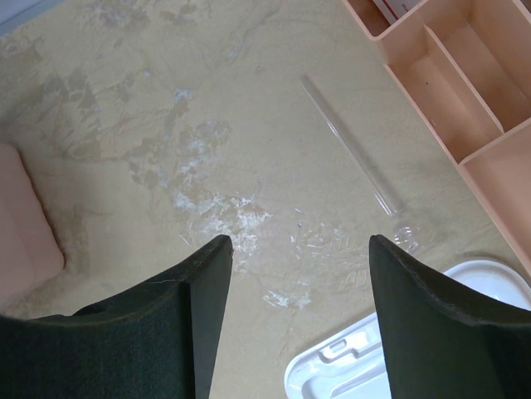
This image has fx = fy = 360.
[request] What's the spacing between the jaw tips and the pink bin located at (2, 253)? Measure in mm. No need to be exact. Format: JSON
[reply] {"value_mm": 359}
